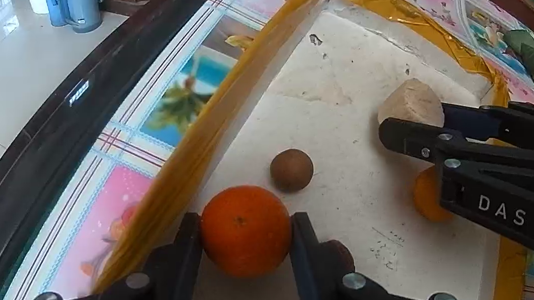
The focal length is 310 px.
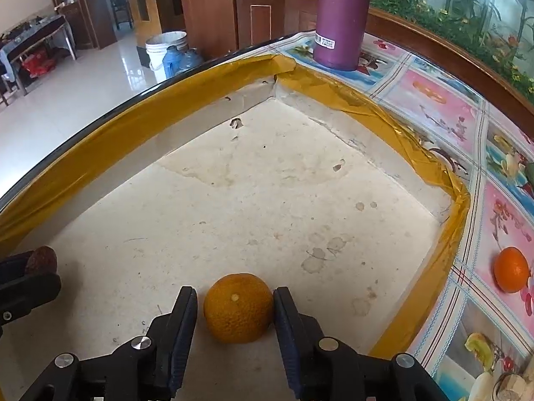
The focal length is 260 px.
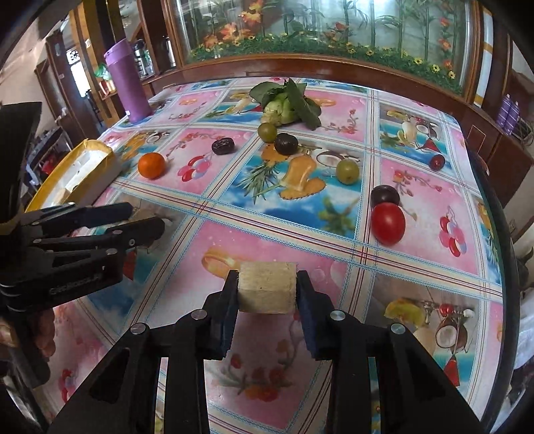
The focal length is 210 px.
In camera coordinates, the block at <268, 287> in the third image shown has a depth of 100 millimetres.
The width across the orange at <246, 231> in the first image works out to 31 millimetres.
